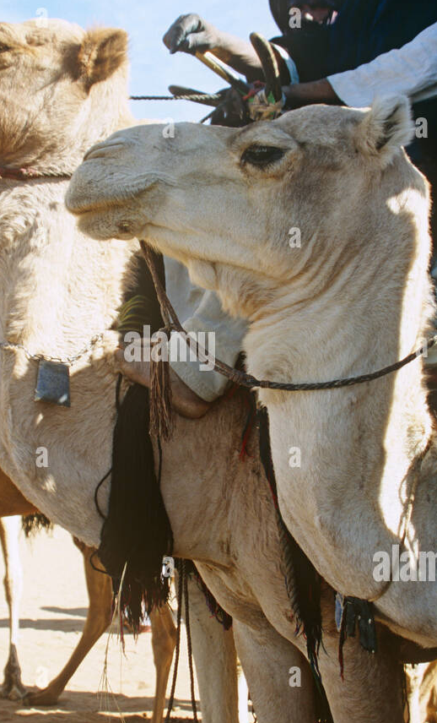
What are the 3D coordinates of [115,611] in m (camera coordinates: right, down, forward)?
(-0.37, 0.90, 3.18)

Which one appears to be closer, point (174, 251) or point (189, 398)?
point (174, 251)

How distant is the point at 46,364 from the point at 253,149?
43.8 inches

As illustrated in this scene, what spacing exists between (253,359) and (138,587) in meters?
1.06

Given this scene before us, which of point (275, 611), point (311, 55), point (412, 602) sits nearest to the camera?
point (412, 602)

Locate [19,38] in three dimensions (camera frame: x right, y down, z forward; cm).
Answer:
(-75, -122, 335)

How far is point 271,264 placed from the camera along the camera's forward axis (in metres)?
2.32

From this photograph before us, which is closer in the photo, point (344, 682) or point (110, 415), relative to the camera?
point (344, 682)

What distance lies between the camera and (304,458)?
87.7 inches

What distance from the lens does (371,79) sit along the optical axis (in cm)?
305

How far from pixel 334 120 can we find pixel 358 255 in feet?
1.22

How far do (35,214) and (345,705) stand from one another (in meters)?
1.95

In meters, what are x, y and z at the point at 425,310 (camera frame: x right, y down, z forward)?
(0.55, -0.14, 2.42)

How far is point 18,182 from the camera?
10.8 feet

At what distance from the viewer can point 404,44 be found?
3.41m

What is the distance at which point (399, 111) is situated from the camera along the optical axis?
226cm

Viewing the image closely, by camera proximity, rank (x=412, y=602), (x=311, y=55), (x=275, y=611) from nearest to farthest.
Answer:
(x=412, y=602) < (x=275, y=611) < (x=311, y=55)

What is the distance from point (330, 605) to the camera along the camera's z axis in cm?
270

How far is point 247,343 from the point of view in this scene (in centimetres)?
241

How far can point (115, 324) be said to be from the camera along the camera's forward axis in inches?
128

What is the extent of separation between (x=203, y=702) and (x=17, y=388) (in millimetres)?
1614

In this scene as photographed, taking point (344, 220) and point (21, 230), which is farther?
point (21, 230)

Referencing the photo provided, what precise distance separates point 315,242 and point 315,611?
1.08 meters
